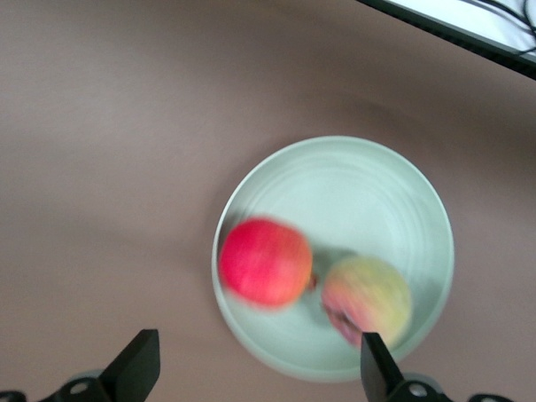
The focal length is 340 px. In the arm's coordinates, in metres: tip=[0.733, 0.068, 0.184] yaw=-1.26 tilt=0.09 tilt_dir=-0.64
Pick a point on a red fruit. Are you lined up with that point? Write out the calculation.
Red fruit: pixel (267, 256)
Where the gripper would land: (260, 283)
Offset right in the picture ≈ 0.005 m
Offset up in the picture ≈ 0.020 m
Picture right, in the arm's axes = (cos(yaw), sin(yaw)) = (cos(-1.26), sin(-1.26)) = (0.306, -0.952)
Picture up, in the arm's axes = (-sin(yaw), cos(yaw)) = (0.952, 0.306)
Move = offset right · picture right + offset up · picture up = 0.005 · (0.306, -0.952) + 0.020 · (0.952, 0.306) = (0.021, 0.001) m
Target = tip + move = (0.733, 0.068) + (0.021, 0.001) = (0.754, 0.069) m
Distance to move = √(0.021² + 0.001²) = 0.021 m
Lined up (within 0.02 m)? 0.021 ≥ 0.02, so no
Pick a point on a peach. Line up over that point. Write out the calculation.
Peach: pixel (365, 295)
Where the gripper would land: (260, 283)
Offset right in the picture ≈ 0.086 m
Offset up in the picture ≈ -0.014 m
Picture right, in the arm's axes = (cos(yaw), sin(yaw)) = (cos(-1.26), sin(-1.26)) = (0.306, -0.952)
Picture up, in the arm's axes = (-sin(yaw), cos(yaw)) = (0.952, 0.306)
Move = offset right · picture right + offset up · picture up = 0.086 · (0.306, -0.952) + (-0.014) · (0.952, 0.306) = (0.013, -0.086) m
Target = tip + move = (0.733, 0.068) + (0.013, -0.086) = (0.746, -0.018) m
Distance to move = √(0.013² + (-0.086)²) = 0.087 m
Lined up already (within 0.02 m)? 0.087 ≥ 0.02, so no
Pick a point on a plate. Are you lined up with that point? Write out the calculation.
Plate: pixel (345, 190)
Where the gripper would land: (260, 283)
Offset right in the picture ≈ 0.086 m
Offset up in the picture ≈ 0.072 m
Picture right, in the arm's axes = (cos(yaw), sin(yaw)) = (cos(-1.26), sin(-1.26)) = (0.306, -0.952)
Picture up, in the arm's axes = (-sin(yaw), cos(yaw)) = (0.952, 0.306)
Move = offset right · picture right + offset up · picture up = 0.086 · (0.306, -0.952) + 0.072 · (0.952, 0.306) = (0.095, -0.060) m
Target = tip + move = (0.733, 0.068) + (0.095, -0.060) = (0.828, 0.008) m
Distance to move = √(0.095² + (-0.060)²) = 0.112 m
Lined up (within 0.02 m)? 0.112 ≥ 0.02, so no
